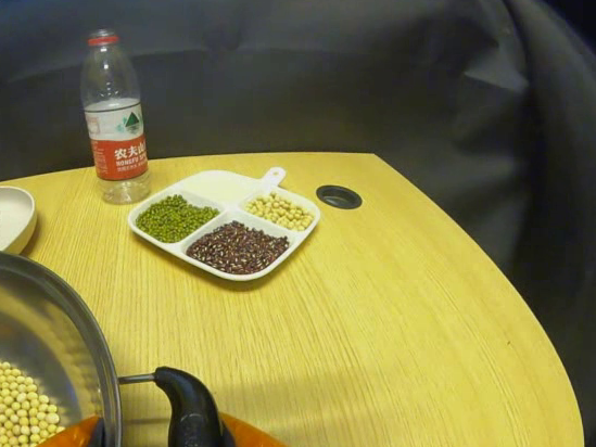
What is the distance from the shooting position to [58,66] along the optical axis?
13.81 inches

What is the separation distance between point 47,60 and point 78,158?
18.1 centimetres

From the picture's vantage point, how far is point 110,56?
0.925 ft

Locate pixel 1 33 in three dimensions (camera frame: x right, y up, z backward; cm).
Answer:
(-34.1, 33.4, -28.3)

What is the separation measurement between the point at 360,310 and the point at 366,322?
0.013 m

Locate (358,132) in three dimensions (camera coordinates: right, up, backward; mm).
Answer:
(113, 169, -566)

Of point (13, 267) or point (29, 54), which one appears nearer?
point (13, 267)

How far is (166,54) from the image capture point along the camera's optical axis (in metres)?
0.405

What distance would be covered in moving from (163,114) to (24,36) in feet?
0.803

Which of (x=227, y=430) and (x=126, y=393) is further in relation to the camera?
(x=126, y=393)

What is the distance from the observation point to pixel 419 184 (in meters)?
0.659

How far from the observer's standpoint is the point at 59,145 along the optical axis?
40.7 centimetres

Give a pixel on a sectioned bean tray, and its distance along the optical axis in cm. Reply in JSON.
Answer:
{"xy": [227, 230], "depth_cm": 31.7}

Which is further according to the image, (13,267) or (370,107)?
(370,107)

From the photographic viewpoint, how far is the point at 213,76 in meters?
0.445

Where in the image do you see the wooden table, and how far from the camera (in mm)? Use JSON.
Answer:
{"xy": [377, 336], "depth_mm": 249}

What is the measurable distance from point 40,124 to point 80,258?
0.281 metres

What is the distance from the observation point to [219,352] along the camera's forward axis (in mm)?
212

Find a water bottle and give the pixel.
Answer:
(114, 125)

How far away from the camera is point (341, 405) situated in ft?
0.634
